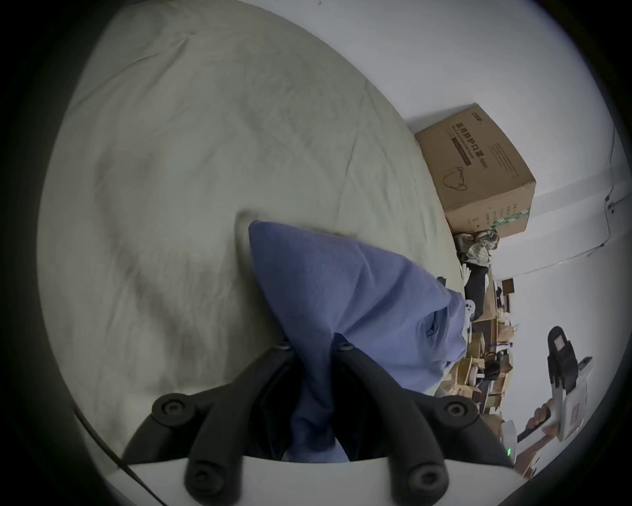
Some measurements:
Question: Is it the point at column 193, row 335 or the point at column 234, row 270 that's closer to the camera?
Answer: the point at column 193, row 335

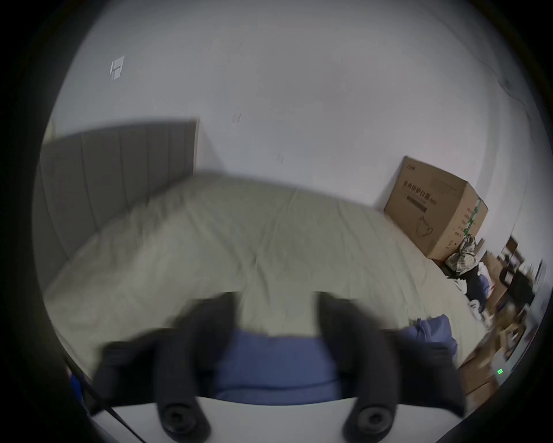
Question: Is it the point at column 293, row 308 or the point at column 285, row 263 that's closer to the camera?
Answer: the point at column 293, row 308

